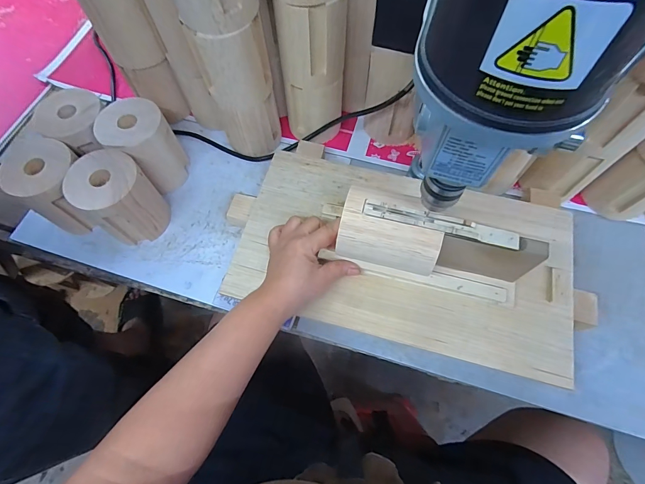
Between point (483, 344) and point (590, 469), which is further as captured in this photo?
point (590, 469)

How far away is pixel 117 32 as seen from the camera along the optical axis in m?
0.421

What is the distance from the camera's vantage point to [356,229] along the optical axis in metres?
0.350

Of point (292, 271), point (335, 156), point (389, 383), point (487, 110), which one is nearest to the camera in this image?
point (487, 110)

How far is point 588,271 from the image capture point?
0.444m

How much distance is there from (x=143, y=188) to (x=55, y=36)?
0.472 metres

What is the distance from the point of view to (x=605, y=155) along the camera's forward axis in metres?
0.385

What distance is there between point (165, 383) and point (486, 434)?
46.5 cm

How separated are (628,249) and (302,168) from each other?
0.433 meters

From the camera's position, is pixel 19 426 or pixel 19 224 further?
pixel 19 224

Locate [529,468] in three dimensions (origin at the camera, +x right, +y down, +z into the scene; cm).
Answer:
(26.9, 29.5, 45.9)

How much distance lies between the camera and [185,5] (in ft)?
1.075

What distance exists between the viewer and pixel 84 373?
0.455 meters

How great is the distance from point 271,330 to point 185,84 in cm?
35.6

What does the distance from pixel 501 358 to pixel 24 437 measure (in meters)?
0.504

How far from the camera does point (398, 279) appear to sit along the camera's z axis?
0.405 meters

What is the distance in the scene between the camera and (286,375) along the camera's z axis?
0.477 metres

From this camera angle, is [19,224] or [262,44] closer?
[262,44]

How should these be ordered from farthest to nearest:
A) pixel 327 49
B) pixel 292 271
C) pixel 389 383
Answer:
pixel 389 383 > pixel 327 49 > pixel 292 271

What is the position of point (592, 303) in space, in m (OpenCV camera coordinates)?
(0.299, 0.069, 0.390)

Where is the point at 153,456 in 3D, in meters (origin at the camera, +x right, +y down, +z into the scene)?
(-0.123, 0.155, 0.255)

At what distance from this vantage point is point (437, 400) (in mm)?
1015

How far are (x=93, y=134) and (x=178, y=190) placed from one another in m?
0.118
